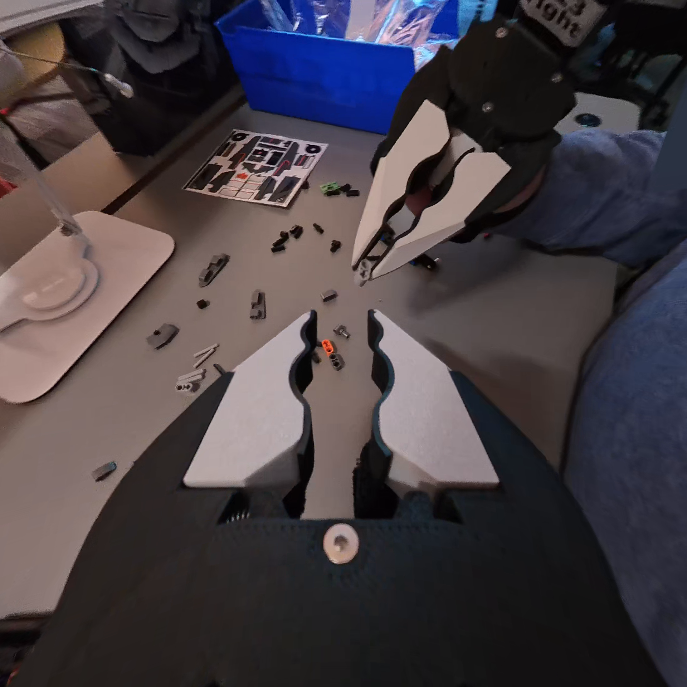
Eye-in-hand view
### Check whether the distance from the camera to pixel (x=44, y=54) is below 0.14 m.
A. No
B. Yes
A

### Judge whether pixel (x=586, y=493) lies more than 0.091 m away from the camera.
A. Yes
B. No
A

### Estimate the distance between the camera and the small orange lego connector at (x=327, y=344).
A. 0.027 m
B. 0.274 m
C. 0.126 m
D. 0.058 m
B

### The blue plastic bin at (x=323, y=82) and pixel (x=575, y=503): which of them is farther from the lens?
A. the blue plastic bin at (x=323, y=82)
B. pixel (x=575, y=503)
A

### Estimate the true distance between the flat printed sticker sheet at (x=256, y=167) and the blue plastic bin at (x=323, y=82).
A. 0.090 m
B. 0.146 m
B

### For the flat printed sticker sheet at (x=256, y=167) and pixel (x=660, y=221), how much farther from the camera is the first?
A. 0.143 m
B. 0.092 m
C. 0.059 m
A

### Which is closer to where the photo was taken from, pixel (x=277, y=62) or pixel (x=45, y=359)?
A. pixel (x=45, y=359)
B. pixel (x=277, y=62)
A

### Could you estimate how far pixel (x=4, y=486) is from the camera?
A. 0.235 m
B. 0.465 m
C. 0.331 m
A

